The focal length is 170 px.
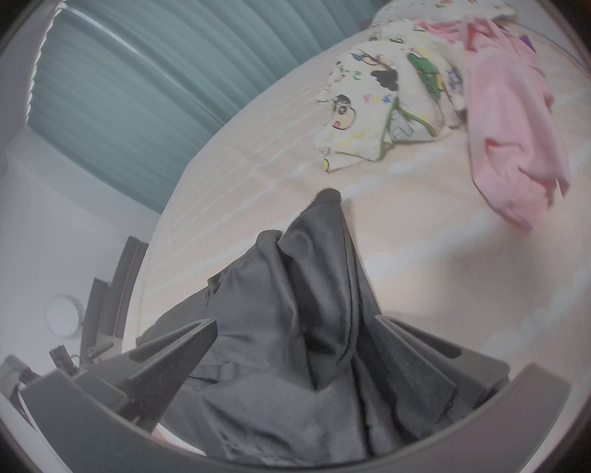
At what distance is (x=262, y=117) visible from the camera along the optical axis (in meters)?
0.470

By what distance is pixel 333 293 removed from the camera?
11.0cm

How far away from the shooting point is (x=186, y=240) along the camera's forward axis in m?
0.366

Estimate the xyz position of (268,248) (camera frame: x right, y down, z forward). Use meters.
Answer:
(-0.024, 0.011, 0.151)

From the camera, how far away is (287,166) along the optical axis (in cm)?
24.0

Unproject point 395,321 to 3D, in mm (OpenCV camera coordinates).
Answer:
(52, 44, 76)

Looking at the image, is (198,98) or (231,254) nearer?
(231,254)

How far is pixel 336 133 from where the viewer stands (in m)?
0.165

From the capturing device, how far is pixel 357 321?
0.316 feet

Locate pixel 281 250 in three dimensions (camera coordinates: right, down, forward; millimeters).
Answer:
(-12, 12, 149)

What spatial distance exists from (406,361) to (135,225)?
8.724 ft

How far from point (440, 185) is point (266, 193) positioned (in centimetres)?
20.7

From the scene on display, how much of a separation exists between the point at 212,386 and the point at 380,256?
0.644 feet

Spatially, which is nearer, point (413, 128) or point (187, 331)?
point (187, 331)

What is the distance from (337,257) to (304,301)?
0.130 feet

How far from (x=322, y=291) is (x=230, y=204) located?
24.8 centimetres

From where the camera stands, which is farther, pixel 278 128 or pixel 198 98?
pixel 198 98

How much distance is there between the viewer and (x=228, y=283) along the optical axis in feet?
0.574

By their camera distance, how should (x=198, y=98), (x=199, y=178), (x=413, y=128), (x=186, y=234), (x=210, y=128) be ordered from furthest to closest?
1. (x=210, y=128)
2. (x=198, y=98)
3. (x=199, y=178)
4. (x=186, y=234)
5. (x=413, y=128)

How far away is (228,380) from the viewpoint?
12.5 centimetres

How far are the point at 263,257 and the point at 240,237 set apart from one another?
0.090 metres

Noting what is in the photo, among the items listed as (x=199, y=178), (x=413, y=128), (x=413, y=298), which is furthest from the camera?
(x=199, y=178)

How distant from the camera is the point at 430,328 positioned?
0.262 ft
